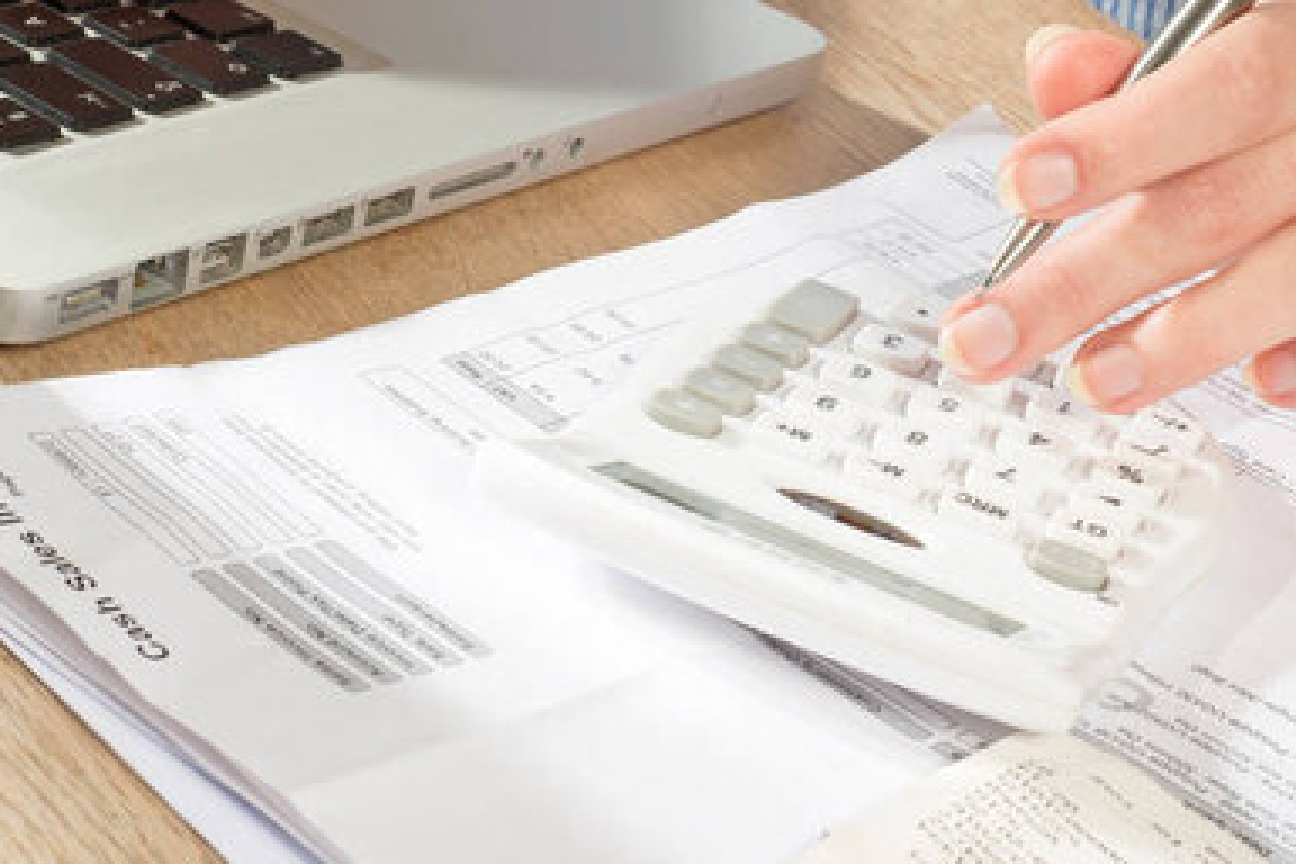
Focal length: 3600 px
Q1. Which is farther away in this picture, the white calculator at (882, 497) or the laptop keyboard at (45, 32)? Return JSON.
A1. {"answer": "laptop keyboard"}

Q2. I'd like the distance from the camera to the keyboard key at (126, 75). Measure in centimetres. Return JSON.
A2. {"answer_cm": 74.7}

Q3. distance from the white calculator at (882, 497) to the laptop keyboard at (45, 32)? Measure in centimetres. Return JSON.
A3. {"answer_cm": 22.1}

